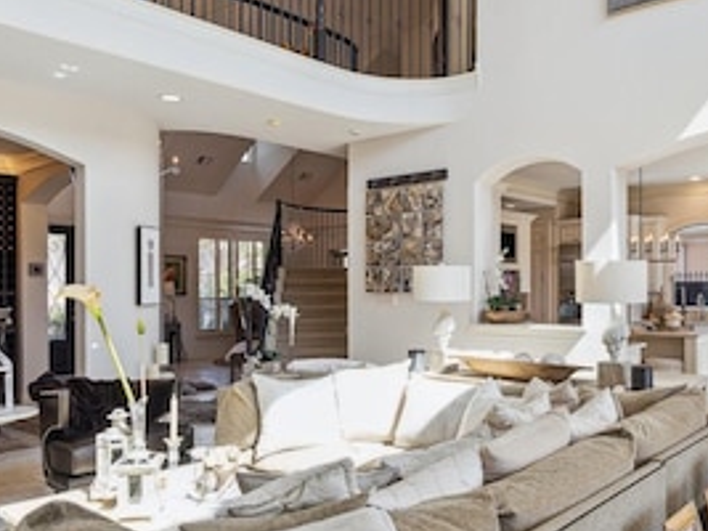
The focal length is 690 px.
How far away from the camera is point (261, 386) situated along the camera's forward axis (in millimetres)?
4118

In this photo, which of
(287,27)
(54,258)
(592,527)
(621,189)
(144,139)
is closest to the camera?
(592,527)

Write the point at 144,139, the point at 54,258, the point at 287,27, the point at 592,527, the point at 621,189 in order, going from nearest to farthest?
the point at 592,527
the point at 621,189
the point at 144,139
the point at 287,27
the point at 54,258

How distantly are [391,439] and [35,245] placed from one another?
287 inches

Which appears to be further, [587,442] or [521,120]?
[521,120]

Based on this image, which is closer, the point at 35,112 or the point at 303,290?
the point at 35,112

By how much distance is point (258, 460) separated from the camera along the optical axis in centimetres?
381

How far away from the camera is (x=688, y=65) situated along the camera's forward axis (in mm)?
4825

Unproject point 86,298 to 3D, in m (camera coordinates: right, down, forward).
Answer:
(-1.04, 0.13, 2.93)

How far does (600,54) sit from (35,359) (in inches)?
303

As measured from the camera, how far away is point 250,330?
30.8 feet

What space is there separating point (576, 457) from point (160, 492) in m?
1.81

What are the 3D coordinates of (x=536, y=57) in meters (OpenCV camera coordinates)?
(1.63, -1.82, 5.82)

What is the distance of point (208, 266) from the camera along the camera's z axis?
42.2 ft

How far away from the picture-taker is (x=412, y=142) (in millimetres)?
6839

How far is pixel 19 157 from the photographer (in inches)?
361

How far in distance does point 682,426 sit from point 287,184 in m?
10.2

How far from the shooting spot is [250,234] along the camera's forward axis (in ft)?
43.5

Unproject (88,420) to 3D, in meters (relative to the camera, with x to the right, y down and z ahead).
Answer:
(-1.62, 0.98, 4.63)

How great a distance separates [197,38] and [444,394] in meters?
3.11

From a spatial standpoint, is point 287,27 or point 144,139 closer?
point 144,139

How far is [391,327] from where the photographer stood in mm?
7038

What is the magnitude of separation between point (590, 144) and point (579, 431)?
3.48m
